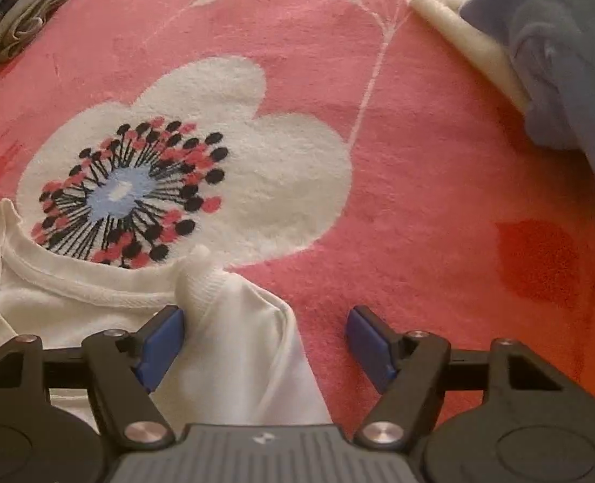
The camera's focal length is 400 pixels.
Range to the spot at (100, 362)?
Approximately 7.5 centimeters.
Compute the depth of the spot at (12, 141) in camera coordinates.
Approximately 27.1 centimeters.
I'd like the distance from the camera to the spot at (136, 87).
Approximately 26.1 centimeters.
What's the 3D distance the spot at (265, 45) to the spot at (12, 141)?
Approximately 22.6 centimeters.
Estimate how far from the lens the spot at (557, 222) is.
Approximately 15.5 centimeters.
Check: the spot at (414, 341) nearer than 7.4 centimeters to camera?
No.
